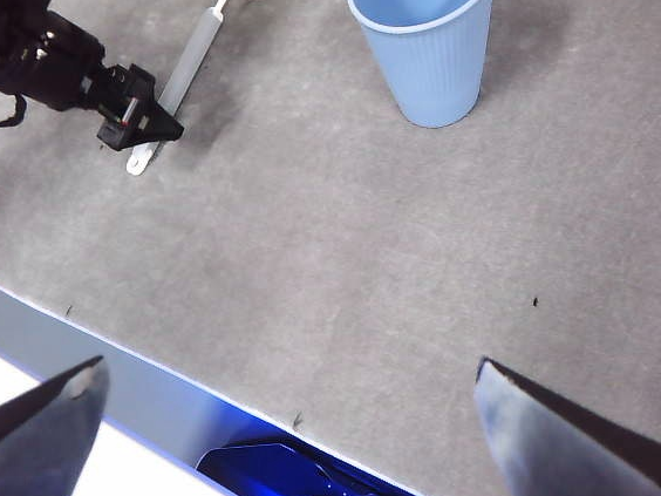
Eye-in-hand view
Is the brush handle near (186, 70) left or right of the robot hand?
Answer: left
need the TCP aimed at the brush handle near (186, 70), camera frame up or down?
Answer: up
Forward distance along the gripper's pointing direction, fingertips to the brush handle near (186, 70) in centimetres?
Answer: about 38.4cm
